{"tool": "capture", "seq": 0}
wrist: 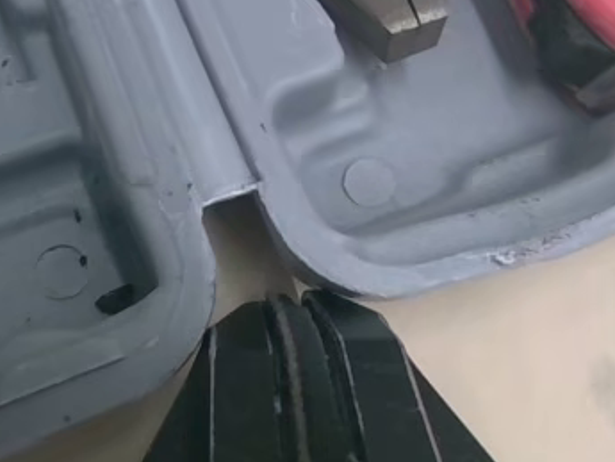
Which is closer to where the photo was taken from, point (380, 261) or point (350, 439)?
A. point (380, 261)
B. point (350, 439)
B.
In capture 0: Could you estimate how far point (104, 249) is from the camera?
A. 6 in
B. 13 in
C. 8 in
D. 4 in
D.
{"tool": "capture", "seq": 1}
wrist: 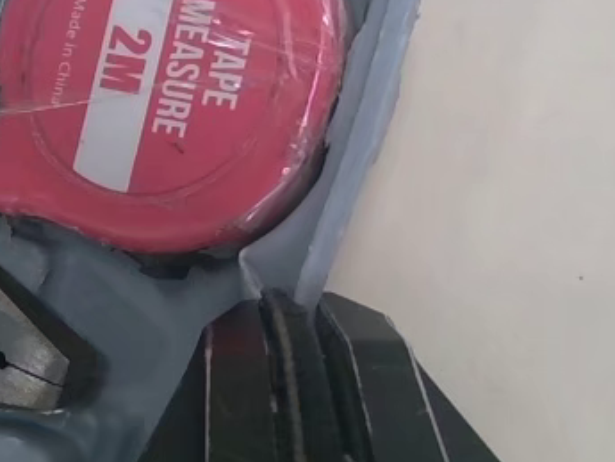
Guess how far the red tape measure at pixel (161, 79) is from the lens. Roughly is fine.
4 in
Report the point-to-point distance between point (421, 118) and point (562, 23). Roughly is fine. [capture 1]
1 in
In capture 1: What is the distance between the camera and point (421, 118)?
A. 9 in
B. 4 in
B.
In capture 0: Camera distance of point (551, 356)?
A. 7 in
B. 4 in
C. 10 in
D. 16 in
B.
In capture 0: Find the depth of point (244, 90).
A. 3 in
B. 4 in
B.
